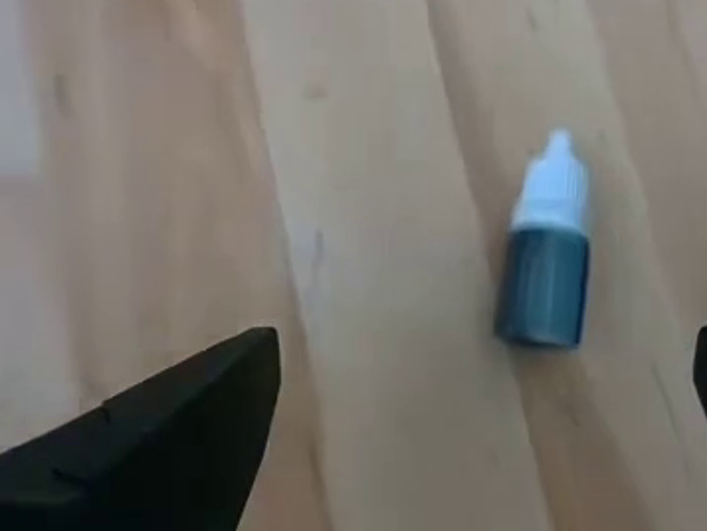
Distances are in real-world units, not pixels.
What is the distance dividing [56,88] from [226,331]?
5.9 centimetres

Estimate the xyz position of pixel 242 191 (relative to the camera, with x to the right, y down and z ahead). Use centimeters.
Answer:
(-2.3, -1.6, 13.7)

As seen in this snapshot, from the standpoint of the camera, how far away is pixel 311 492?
13.0 cm

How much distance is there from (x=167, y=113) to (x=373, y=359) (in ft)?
0.218

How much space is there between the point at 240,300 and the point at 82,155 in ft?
0.138

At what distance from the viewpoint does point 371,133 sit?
14.3 cm

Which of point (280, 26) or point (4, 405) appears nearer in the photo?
point (4, 405)

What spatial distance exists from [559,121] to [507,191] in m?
0.024

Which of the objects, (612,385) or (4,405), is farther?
(612,385)

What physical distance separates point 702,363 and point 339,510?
74 millimetres

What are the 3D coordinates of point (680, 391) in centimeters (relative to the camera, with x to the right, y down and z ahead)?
(7.8, 3.0, 14.7)

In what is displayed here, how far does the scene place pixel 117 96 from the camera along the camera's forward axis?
13.5 centimetres

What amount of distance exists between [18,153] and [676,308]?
0.486 ft

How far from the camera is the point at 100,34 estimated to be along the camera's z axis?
0.449 feet

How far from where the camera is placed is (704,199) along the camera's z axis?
0.156m

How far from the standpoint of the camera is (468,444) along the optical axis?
136mm

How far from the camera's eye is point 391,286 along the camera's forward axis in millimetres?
139

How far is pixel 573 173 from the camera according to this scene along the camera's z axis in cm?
13.5

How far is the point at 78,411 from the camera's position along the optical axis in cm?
12.5

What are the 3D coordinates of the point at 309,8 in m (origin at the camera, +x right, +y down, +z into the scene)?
(-0.010, -0.058, 0.146)
